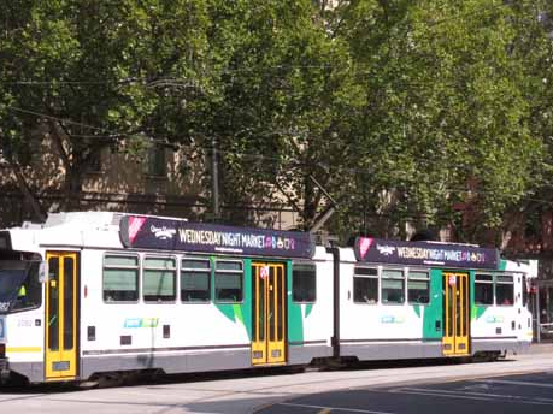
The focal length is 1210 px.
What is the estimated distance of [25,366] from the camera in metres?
20.8

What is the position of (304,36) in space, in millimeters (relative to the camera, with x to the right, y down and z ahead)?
(762, -4688, 33322)

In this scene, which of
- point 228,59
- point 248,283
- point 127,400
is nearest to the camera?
point 127,400

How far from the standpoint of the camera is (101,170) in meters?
38.5

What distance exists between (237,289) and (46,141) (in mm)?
12797

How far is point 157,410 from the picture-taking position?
18.2 metres

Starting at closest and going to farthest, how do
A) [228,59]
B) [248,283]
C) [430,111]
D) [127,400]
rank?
[127,400]
[248,283]
[228,59]
[430,111]

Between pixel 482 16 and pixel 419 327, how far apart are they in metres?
13.6

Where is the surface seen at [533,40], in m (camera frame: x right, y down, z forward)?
(10.19, -6.62, 48.20)

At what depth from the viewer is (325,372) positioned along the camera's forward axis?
29.0 metres

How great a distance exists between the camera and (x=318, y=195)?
40111 millimetres

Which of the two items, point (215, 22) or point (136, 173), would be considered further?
point (136, 173)

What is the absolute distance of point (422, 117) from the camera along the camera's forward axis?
37487 mm

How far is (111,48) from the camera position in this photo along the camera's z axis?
29.6 metres

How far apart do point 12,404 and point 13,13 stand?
13127 mm

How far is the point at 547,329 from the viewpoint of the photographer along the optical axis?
53.9m

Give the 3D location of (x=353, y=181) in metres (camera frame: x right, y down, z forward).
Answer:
(2.42, -0.81, 38.06)

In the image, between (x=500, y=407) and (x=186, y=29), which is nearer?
(x=500, y=407)

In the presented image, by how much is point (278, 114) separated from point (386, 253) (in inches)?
236

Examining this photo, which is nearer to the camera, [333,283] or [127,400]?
[127,400]

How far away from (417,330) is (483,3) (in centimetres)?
1541

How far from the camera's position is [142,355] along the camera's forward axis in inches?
920

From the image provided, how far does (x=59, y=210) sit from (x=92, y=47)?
8.16 meters
